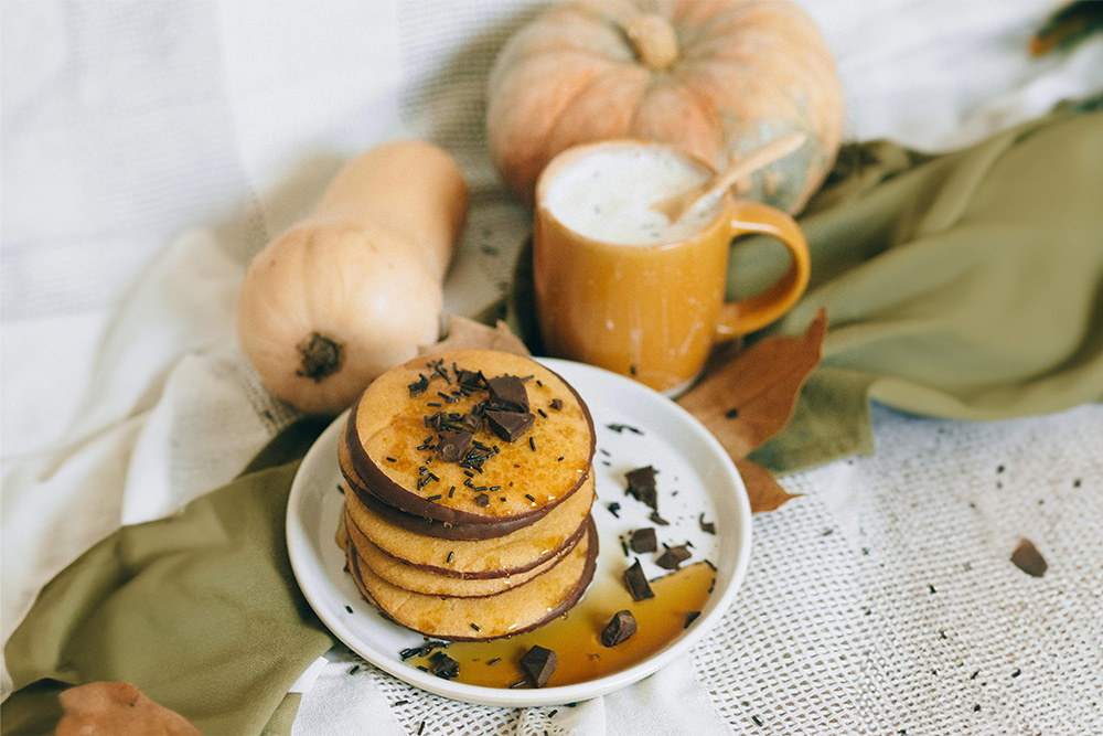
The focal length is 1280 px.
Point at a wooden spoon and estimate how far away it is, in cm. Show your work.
Pixel: (729, 176)
Edges: (655, 211), (805, 135)
Size in pixels = sqrt((805 - 655)^2 + (211 - 135)^2) = 168 px
Physical size: about 8.1 cm
Depth = focal length * physical size / size in pixels = 1280 * 8.1 / 168 = 61.7 cm
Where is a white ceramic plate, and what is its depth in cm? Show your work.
Pixel: (618, 451)
Edges: (303, 590), (740, 484)
Size in pixels = sqrt((740 - 303)^2 + (590 - 484)^2) = 450 px
Physical size: about 19.7 cm
Depth = focal length * physical size / size in pixels = 1280 * 19.7 / 450 = 56.0 cm
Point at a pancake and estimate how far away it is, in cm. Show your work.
Pixel: (491, 449)
Edges: (345, 436), (592, 440)
Size in pixels = sqrt((592 - 345)^2 + (440 - 436)^2) = 247 px
Physical size: about 9.6 cm
Depth = focal length * physical size / size in pixels = 1280 * 9.6 / 247 = 49.7 cm
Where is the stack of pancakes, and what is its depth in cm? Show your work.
Pixel: (469, 496)
Edges: (460, 350), (480, 639)
Size in pixels = sqrt((480 - 460)^2 + (639 - 350)^2) = 290 px
Physical size: about 11.2 cm
Depth = focal length * physical size / size in pixels = 1280 * 11.2 / 290 = 49.4 cm
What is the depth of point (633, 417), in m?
0.606
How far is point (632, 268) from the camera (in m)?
0.591
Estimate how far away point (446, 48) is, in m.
0.778
